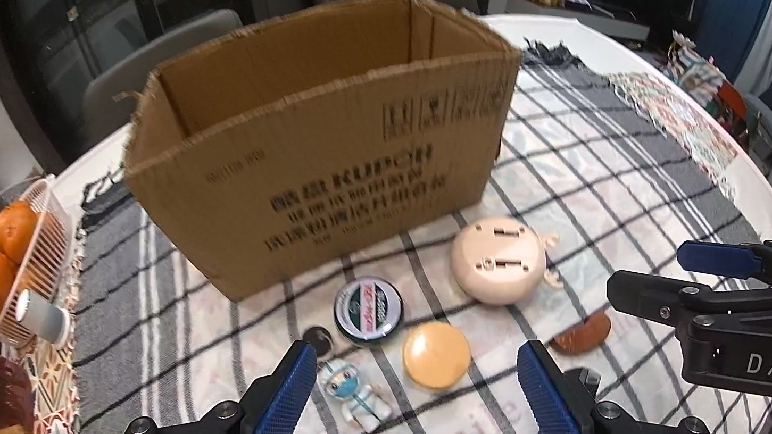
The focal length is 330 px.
**Question:** Which has more distance from the camera: the glossy amber round lid at (436, 353) or the brown cardboard box printed KUPOH at (294, 142)?
A. the brown cardboard box printed KUPOH
B. the glossy amber round lid
**Answer:** B

**Question:** Does the glossy amber round lid at (436, 353) stretch wider than 8.3 cm?
A. Yes
B. No
**Answer:** B

**Question:** Give the 3D distance separating the small keychain at (362, 406) and the glossy amber round lid at (436, 353).
A. 2.7 cm
B. 5.8 cm
**Answer:** B

